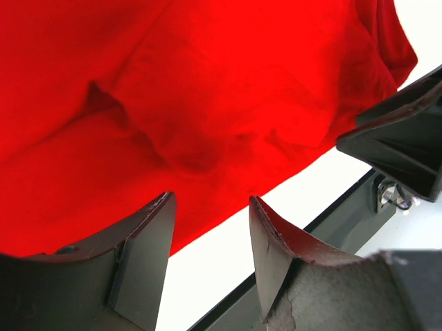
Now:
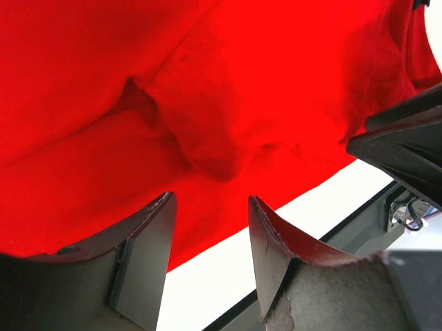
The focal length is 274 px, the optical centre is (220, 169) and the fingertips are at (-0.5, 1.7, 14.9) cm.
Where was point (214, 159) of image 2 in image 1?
[186, 154]
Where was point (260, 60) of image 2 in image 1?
[227, 54]
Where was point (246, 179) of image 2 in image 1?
[224, 170]
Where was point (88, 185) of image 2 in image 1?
[65, 188]
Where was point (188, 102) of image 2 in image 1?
[154, 101]
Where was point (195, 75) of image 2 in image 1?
[159, 74]
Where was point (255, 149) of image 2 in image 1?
[228, 141]
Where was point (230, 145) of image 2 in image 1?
[201, 139]
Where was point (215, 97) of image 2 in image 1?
[182, 94]
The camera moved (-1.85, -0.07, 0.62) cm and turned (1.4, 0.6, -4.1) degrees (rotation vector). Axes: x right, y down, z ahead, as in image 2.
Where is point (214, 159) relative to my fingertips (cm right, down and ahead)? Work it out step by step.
Match in image 1: (186, 154)
Lens distortion: small
Without the rotation = (186, 154) rotated by (-1.4, -0.6, 4.1) degrees = (184, 158)
Parallax in x = 184 - 214 = -30 px
Pixels from centre = 184 - 220 = -36 px
Depth = (focal length × move right - pixels from centre × move ahead) / parallax = (274 × (-1.85) - (-36) × 0.62) / (-30) = (-506.9 - (-22.32)) / (-30) = -484.58 / (-30) = 16.2 cm
Right of the camera = (x - centre x) × depth / focal length = (214 - 220) × 16.2 / 274 = -0.4 cm
Down from the camera = (y - centre y) × depth / focal length = (159 - 169) × 16.2 / 274 = -0.6 cm
From the fingertips = (right, down, depth) - fingertips = (-0.4, -0.6, 16.2) - (-0.5, 1.7, 14.9) = (0.1, -2.3, 1.3) cm
Would closing now pinch that exact spot? no
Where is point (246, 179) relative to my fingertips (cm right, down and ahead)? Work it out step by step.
Match in image 1: (224, 170)
Lens distortion: small
Without the rotation = (224, 170) rotated by (-1.4, -0.6, 4.1) degrees = (221, 177)
Parallax in x = 221 - 246 = -25 px
Pixels from centre = 221 - 220 = 1 px
Depth = (focal length × move right - pixels from centre × move ahead) / parallax = (274 × (-1.85) - 1 × 0.62) / (-25) = (-506.9 - 0.62) / (-25) = -507.52 / (-25) = 20.3 cm
Right of the camera = (x - centre x) × depth / focal length = (246 - 220) × 20.3 / 274 = 1.9 cm
Down from the camera = (y - centre y) × depth / focal length = (179 - 169) × 20.3 / 274 = 0.7 cm
From the fingertips = (right, down, depth) - fingertips = (1.9, 0.7, 20.3) - (-0.5, 1.7, 14.9) = (2.4, -1.0, 5.4) cm
Would closing now pinch that exact spot? no
